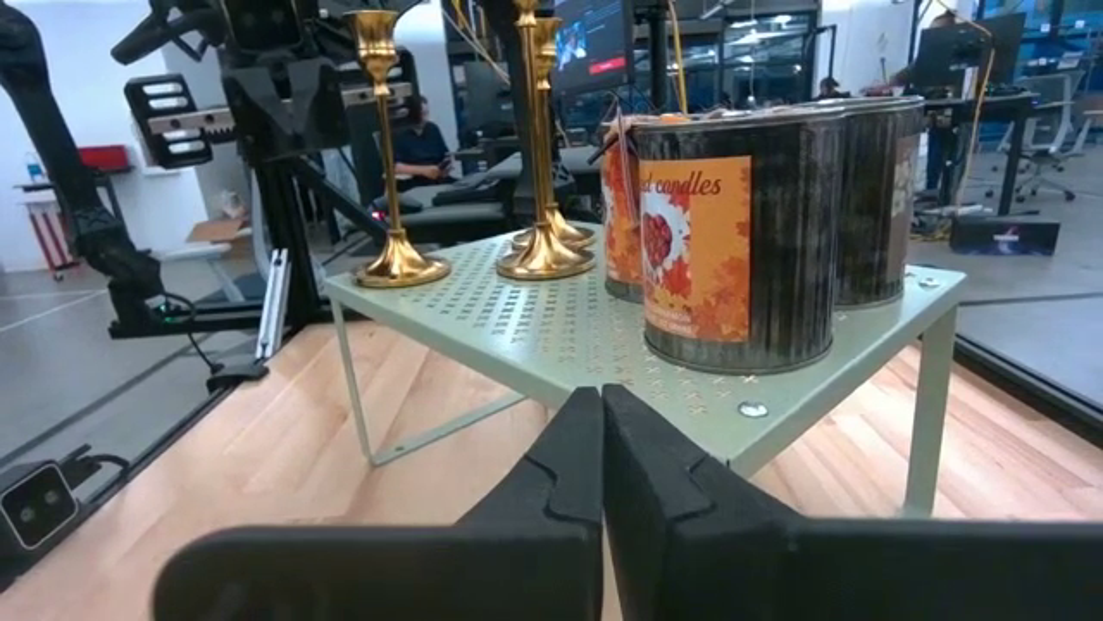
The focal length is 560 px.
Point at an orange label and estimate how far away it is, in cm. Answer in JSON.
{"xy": [695, 190], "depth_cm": 17.1}
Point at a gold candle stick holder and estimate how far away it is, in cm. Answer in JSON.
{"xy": [400, 268], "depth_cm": 36.5}
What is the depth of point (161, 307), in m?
0.81
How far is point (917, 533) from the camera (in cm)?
3.5
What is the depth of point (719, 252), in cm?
17.4
